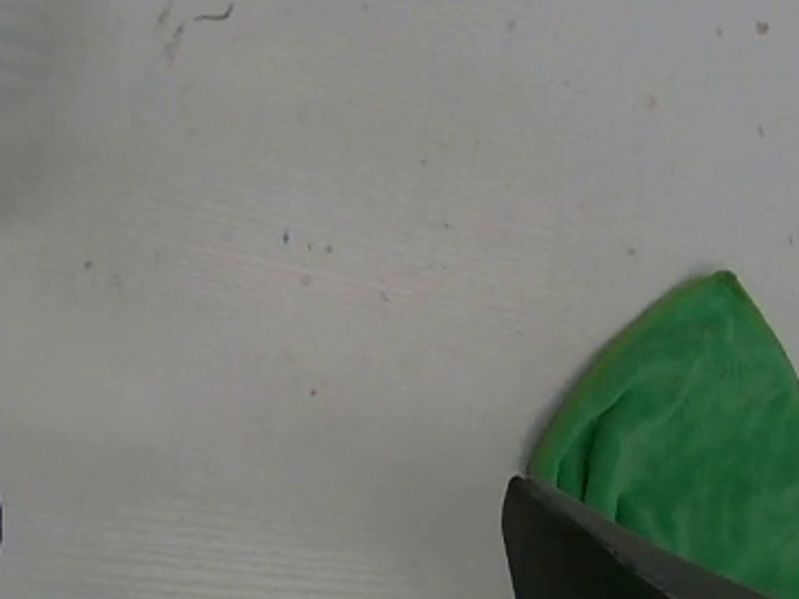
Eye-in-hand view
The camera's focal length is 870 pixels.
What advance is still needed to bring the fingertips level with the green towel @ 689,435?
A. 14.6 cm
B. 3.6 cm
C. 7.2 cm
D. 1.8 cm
A.
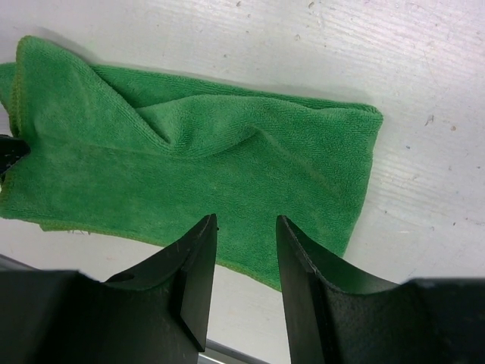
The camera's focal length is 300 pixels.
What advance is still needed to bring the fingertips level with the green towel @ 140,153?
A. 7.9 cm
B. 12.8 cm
A.
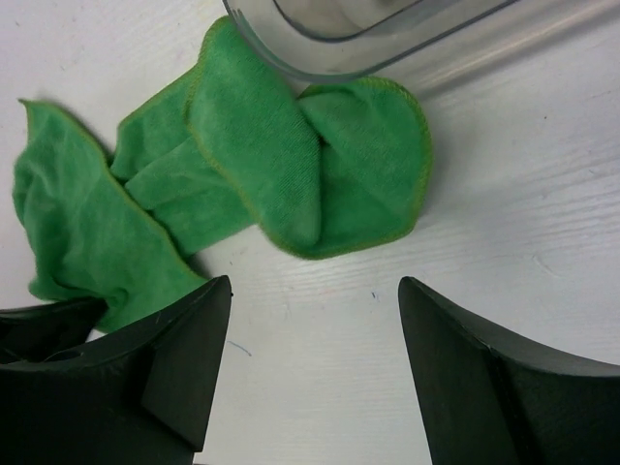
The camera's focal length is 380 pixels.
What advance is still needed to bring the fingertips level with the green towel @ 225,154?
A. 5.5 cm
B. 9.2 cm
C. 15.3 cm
B.
